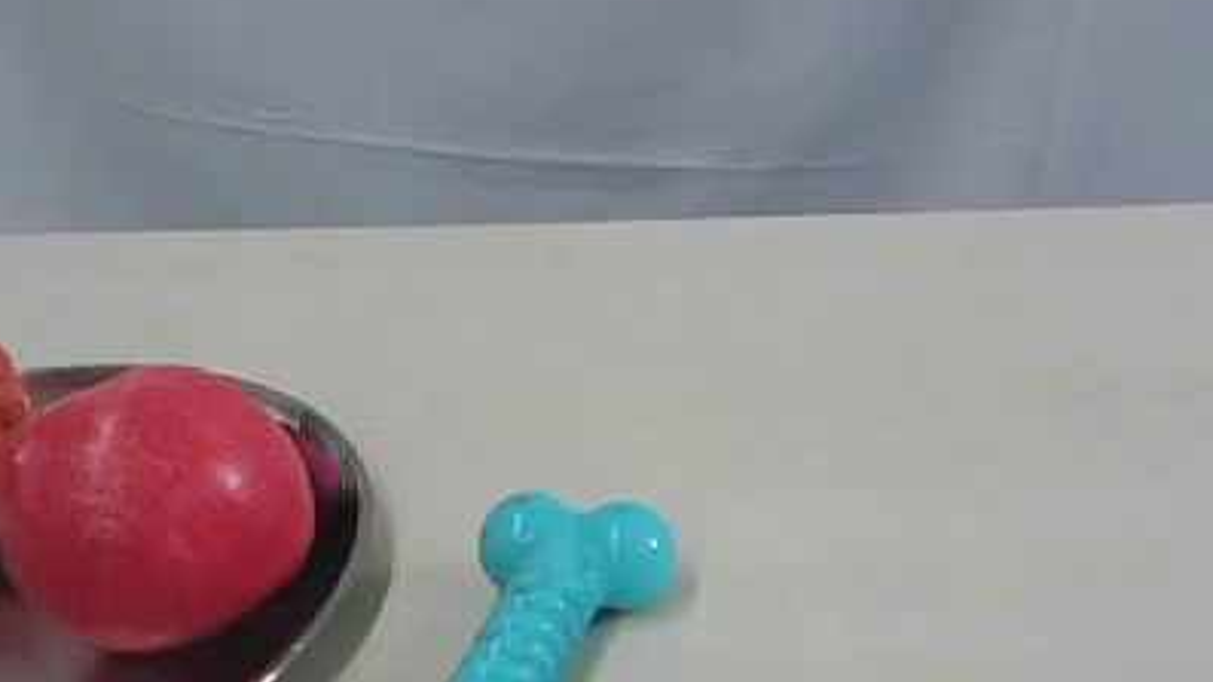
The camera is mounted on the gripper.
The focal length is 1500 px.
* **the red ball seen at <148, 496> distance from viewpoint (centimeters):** 40.0
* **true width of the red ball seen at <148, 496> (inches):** 3.2
